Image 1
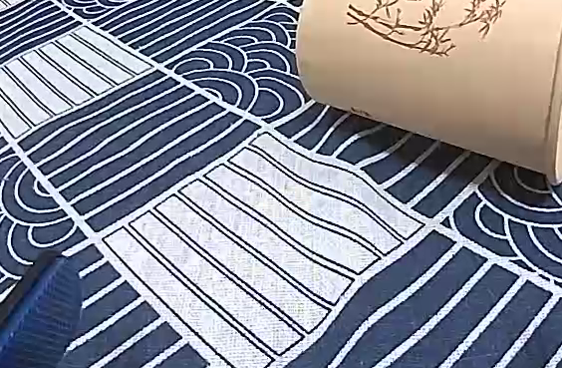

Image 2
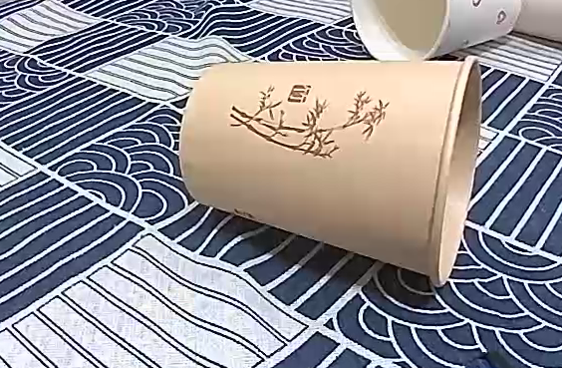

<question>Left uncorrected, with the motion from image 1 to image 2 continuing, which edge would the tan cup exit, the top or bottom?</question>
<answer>Bottom</answer>
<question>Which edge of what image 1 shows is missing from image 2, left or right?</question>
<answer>Left</answer>
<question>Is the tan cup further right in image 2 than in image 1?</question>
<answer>No</answer>
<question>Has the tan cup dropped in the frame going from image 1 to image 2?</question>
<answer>Yes</answer>
